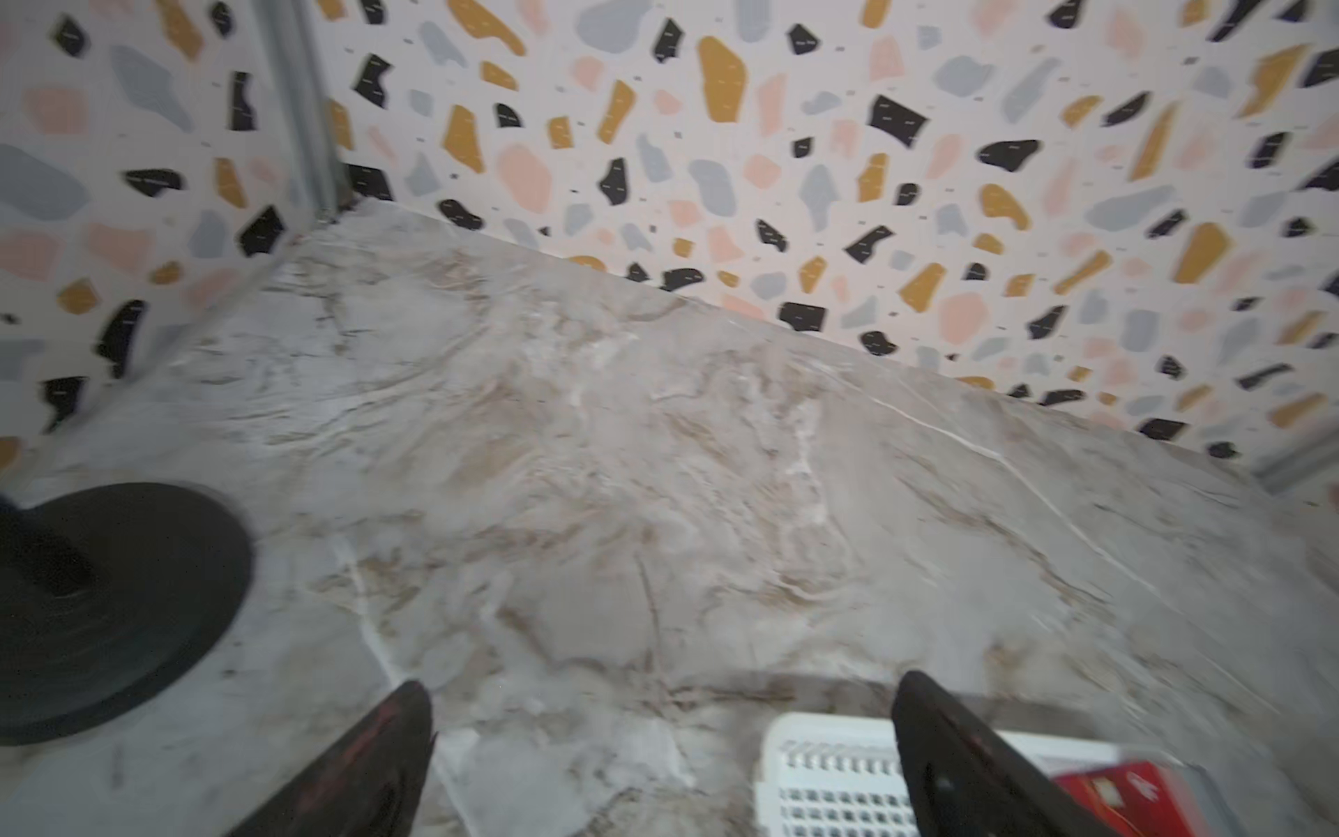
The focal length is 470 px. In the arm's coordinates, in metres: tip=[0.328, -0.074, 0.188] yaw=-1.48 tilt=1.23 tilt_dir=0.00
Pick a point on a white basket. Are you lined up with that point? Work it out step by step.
White basket: pixel (830, 789)
Spot straight below the gripper: (558, 826)
Error right in the picture ≈ 0.143 m
Error up in the picture ≈ 0.016 m
Picture right, in the arm's axes = (cos(yaw), sin(yaw)) = (cos(-1.48), sin(-1.48)) = (0.091, -0.996)
Picture up, in the arm's axes = (-sin(yaw), cos(yaw)) = (0.996, 0.091)
Move = error right · picture right + error up · picture up = 0.143 · (0.091, -0.996) + 0.016 · (0.996, 0.091) = (0.029, -0.141) m
Goal = tip + move = (0.328, -0.074) + (0.029, -0.141) = (0.357, -0.215) m
Distance to move = √(0.029² + (-0.141)²) = 0.144 m
Lined up (within 0.02 m)? 0.144 ≥ 0.02, so no
